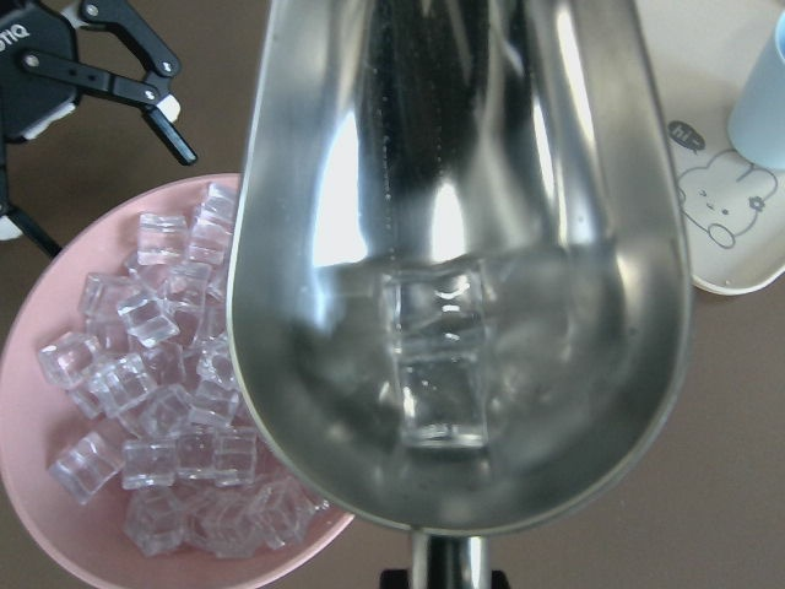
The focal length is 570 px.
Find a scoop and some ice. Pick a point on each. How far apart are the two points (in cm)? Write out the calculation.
Scoop: pixel (459, 275), depth ~ 14.7 cm
Ice: pixel (151, 459), depth ~ 29.4 cm
Offset across the image ~ 16.9 cm
Depth offset = 29.4 - 14.7 = 14.7 cm
Straight-line distance = sqrt(offset across the image**2 + depth offset**2) = sqrt(16.9**2 + 14.7**2) = 22.4 cm
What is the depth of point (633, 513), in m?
0.304
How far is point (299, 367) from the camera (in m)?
0.138
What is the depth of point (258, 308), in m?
0.136
